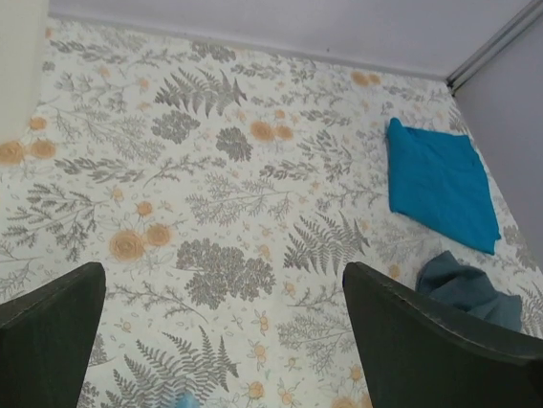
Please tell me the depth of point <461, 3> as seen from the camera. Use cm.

80.4 cm

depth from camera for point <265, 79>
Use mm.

715 mm

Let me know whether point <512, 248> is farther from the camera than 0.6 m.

Yes

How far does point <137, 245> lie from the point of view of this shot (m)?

0.474 m

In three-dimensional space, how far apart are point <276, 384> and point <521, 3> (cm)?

85.0 cm

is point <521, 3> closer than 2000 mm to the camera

Yes

